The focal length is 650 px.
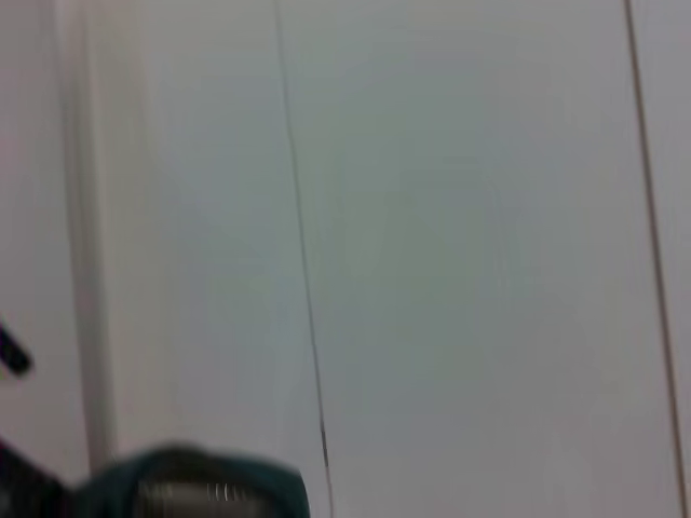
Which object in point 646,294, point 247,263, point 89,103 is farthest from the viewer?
point 89,103

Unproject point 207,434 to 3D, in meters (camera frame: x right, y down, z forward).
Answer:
(-0.194, 0.233, 0.882)

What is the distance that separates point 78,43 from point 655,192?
46.26 inches

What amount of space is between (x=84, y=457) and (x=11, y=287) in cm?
38.7

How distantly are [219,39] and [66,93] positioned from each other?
2.488ft

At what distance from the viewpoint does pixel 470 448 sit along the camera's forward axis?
50.3 cm

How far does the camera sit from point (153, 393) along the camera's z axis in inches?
42.35

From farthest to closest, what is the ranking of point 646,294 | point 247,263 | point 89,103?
point 89,103 → point 247,263 → point 646,294

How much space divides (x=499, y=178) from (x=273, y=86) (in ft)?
0.952

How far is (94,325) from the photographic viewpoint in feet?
4.585

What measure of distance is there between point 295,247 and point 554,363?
29.8cm

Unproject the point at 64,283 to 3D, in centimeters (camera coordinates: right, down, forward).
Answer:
(-61.1, 4.8, 139.7)

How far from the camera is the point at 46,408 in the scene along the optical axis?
4.474ft

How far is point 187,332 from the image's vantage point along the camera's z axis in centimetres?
91.3

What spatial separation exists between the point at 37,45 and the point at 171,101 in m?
0.679

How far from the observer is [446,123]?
1.578 ft

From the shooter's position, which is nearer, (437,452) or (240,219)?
(437,452)

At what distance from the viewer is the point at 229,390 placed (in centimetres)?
81.7

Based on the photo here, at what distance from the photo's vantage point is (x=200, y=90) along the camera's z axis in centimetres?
79.2

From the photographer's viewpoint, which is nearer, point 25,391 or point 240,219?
point 240,219

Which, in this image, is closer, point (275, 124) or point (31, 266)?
point (275, 124)

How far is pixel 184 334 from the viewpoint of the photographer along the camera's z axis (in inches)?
36.45

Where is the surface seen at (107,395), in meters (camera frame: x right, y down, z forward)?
(-0.496, 0.273, 1.332)
